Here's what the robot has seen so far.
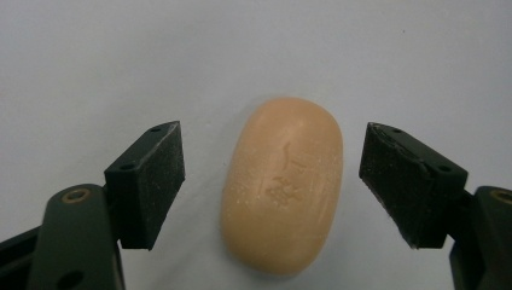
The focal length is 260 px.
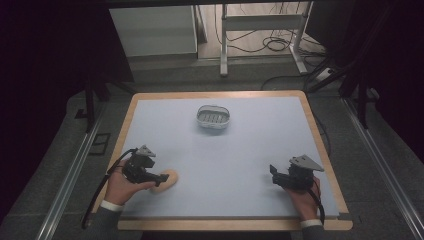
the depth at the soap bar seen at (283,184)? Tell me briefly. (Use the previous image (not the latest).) Approximately 12.6 centimetres.
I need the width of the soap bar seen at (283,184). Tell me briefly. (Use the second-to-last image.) Roughly 5.8 centimetres.
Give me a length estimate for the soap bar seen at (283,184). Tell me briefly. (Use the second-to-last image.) I'd guess 9.1 centimetres.
